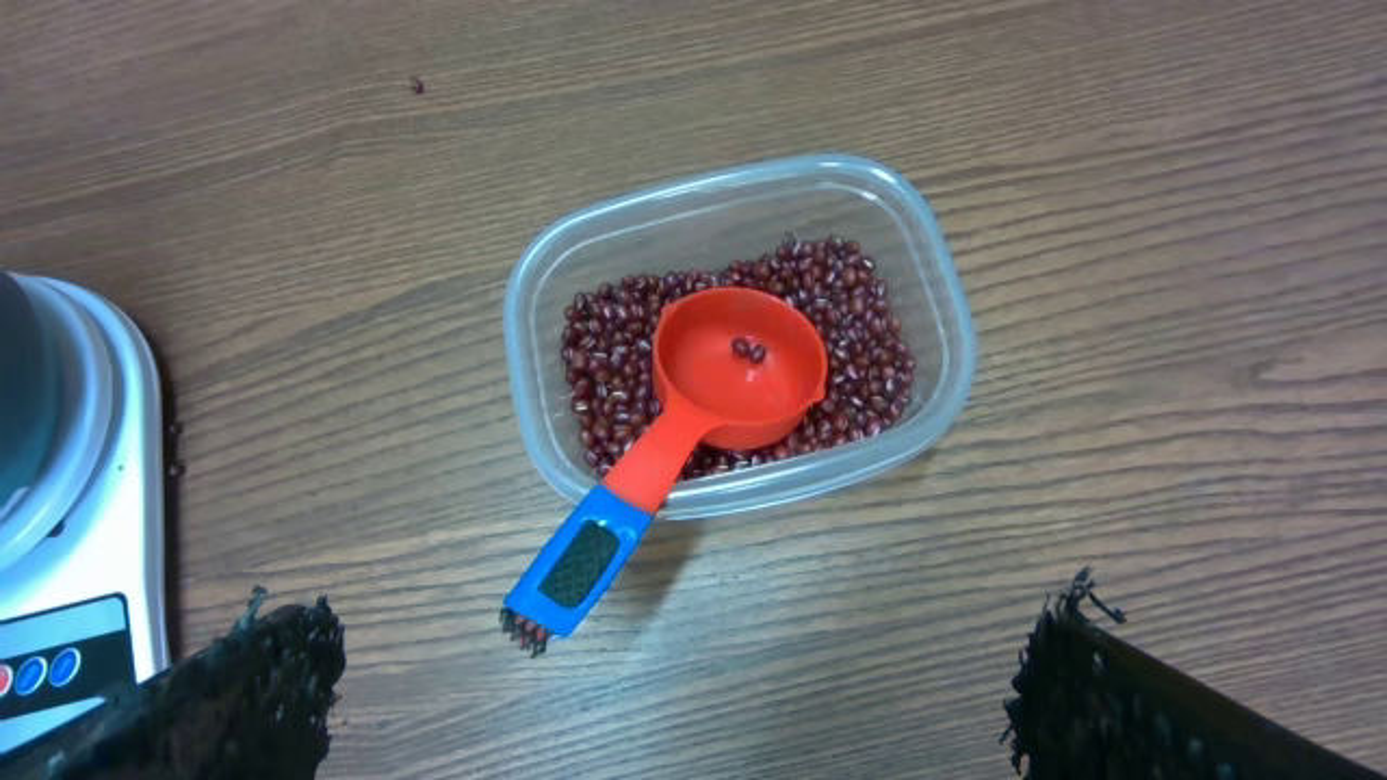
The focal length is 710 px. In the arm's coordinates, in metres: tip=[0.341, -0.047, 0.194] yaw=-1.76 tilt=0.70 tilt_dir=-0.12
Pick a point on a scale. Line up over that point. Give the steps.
Scale: at (83, 638)
Going straight down, the gripper lands at: (717, 601)
Gap right in the picture ≈ -0.261 m
Gap up in the picture ≈ -0.016 m
Picture right, in the arm's axes = (cos(yaw), sin(yaw)) = (cos(-1.76), sin(-1.76)) = (-0.188, -0.982)
Picture up, in the arm's axes = (-sin(yaw), cos(yaw)) = (0.982, -0.188)
Move = gap right × picture right + gap up × picture up = -0.261 × (-0.188, -0.982) + (-0.016) × (0.982, -0.188) = (0.033, 0.259) m
Target = tip + move = (0.341, -0.047) + (0.033, 0.259) = (0.374, 0.212) m
Length of the move = √(0.033² + 0.259²) = 0.261 m
Lined up before the move (within 0.02 m)? 0.261 ≥ 0.02, so no
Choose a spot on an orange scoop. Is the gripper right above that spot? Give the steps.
Orange scoop: at (701, 375)
Going straight down, the gripper lands at: (717, 601)
Gap right in the picture ≈ -0.004 m
Gap up in the picture ≈ 0.087 m
Picture right, in the arm's axes = (cos(yaw), sin(yaw)) = (cos(-1.76), sin(-1.76)) = (-0.188, -0.982)
Picture up, in the arm's axes = (-sin(yaw), cos(yaw)) = (0.982, -0.188)
Move = gap right × picture right + gap up × picture up = -0.004 × (-0.188, -0.982) + 0.087 × (0.982, -0.188) = (0.086, -0.012) m
Target = tip + move = (0.341, -0.047) + (0.086, -0.012) = (0.427, -0.059) m
Length of the move = √(0.086² + (-0.012)²) = 0.087 m
Lined up (within 0.02 m)? 0.087 ≥ 0.02, so no
